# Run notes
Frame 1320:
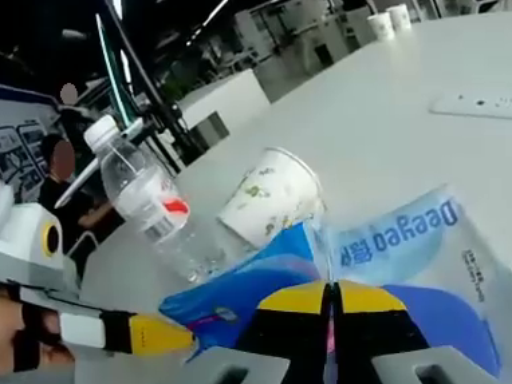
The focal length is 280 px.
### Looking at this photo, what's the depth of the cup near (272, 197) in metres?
about 0.231 metres

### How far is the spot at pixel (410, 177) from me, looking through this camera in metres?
about 0.219 metres

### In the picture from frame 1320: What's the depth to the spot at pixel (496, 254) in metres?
about 0.108 metres

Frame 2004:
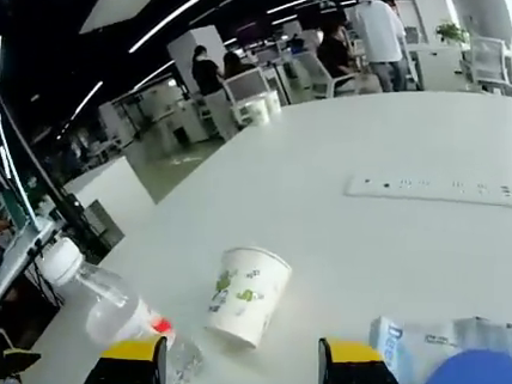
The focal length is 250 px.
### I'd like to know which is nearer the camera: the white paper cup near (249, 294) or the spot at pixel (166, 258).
the white paper cup near (249, 294)

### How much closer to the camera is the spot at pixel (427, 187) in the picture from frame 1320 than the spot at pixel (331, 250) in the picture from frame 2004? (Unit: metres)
0.080 metres

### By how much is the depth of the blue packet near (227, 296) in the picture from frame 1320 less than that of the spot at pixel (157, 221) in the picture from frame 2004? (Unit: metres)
0.347 metres

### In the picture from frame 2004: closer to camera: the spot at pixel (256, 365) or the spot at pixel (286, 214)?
the spot at pixel (256, 365)

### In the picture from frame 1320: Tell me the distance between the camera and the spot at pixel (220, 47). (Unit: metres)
about 4.651 metres

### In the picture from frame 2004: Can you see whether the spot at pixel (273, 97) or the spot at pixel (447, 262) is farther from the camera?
the spot at pixel (273, 97)

